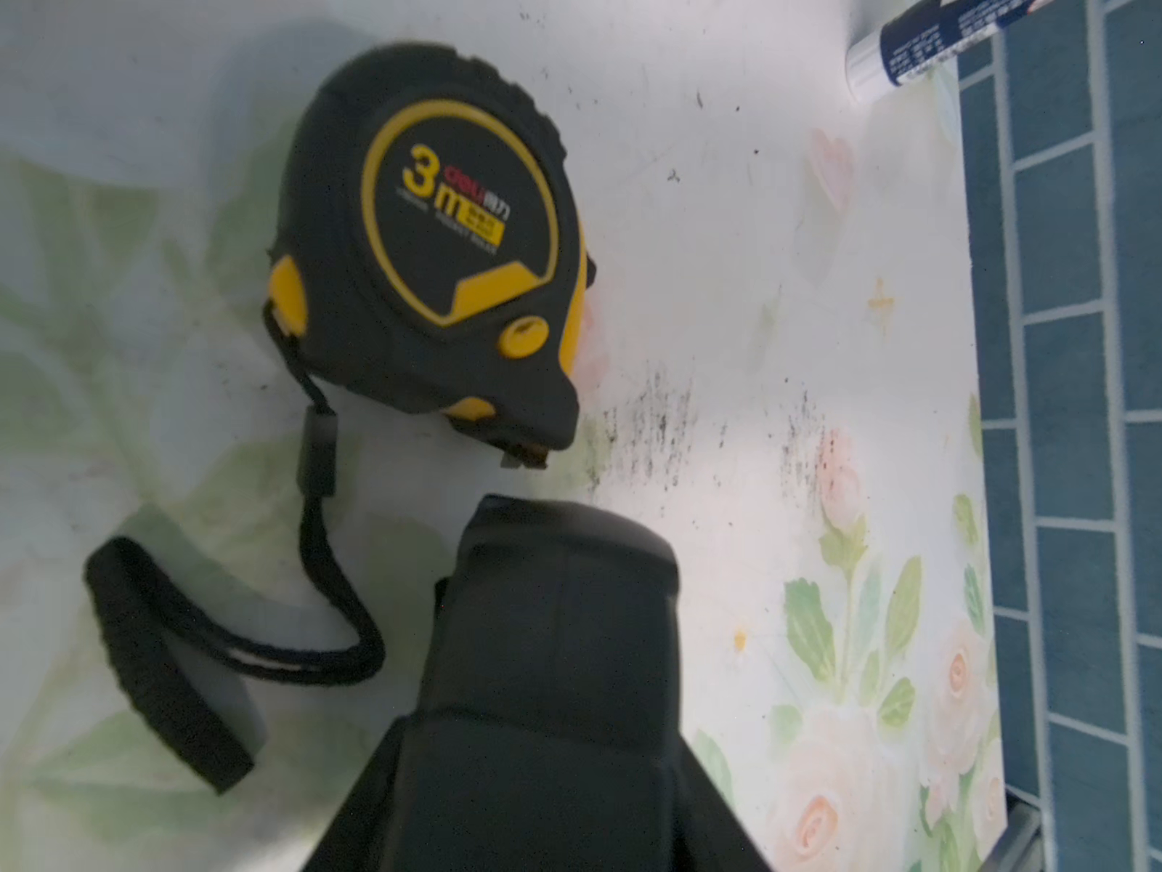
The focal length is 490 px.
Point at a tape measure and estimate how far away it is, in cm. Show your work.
Pixel: (434, 270)
Edges: (279, 217), (592, 275)
Size in the image = sqrt((592 - 279)^2 + (275 - 217)^2) = 318 px
Real size ≈ 6.1 cm
Depth = focal length * real size / size in the image = 490 * 6.1 / 318 = 9.4 cm
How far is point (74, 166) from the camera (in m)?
0.09
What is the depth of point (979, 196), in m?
0.34
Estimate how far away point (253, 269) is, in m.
0.10
